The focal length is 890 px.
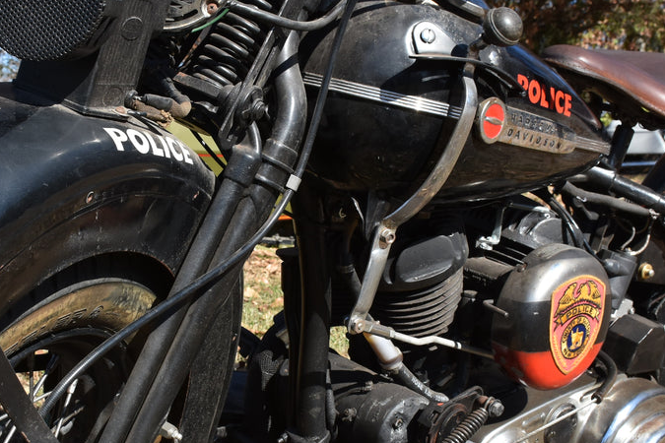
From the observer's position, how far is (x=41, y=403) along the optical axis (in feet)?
4.72

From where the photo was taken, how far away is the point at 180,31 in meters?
1.56

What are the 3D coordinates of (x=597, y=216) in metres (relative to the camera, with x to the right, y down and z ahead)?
(0.73, -0.01, 2.60)

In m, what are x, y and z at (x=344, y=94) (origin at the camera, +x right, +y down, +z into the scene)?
(0.02, -0.25, 1.80)

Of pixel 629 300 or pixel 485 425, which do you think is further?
pixel 629 300

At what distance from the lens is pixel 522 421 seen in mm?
2318

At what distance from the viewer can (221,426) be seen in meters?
2.15

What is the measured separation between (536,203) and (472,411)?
0.60 meters

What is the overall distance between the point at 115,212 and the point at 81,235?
8cm

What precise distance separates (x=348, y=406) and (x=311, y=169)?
57cm

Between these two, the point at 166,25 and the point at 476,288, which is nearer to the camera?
the point at 166,25

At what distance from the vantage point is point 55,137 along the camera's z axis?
1.36m

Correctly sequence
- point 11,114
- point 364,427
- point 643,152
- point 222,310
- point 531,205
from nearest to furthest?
point 11,114, point 222,310, point 364,427, point 531,205, point 643,152

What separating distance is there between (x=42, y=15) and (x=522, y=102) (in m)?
1.05

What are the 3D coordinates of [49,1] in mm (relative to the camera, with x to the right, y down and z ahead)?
(-458, -358, 1402)

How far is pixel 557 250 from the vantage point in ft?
7.26

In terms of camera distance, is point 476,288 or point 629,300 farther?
point 629,300

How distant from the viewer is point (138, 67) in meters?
1.52

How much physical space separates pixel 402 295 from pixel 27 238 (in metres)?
1.00

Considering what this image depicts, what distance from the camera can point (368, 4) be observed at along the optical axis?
188 cm

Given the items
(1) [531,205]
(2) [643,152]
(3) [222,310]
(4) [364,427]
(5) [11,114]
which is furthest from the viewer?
(2) [643,152]

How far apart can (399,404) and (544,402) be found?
522 millimetres

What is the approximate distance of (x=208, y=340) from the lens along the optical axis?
1705 millimetres
